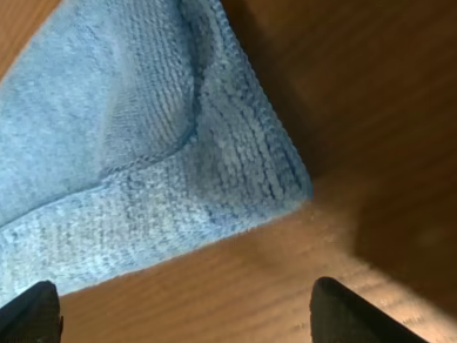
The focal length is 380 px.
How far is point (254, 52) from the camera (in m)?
0.119
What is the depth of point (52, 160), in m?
0.174
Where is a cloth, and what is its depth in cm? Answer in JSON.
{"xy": [120, 160], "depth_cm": 14.1}
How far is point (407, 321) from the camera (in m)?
0.099
